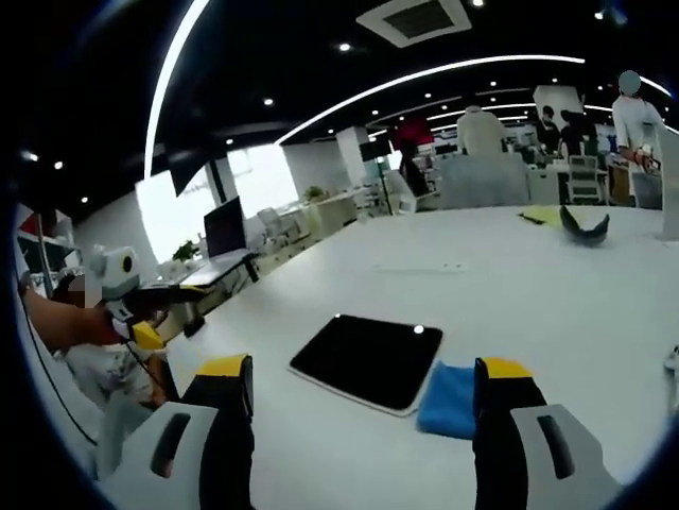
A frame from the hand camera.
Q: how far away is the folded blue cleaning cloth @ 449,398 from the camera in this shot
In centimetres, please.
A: 20.4 centimetres
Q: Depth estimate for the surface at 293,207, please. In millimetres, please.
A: 5370 millimetres
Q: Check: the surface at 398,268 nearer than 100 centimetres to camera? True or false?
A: true
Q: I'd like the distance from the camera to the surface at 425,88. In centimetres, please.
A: 385.8 centimetres
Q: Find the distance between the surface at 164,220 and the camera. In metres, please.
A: 3.199 metres
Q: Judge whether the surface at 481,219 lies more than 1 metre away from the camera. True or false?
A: false
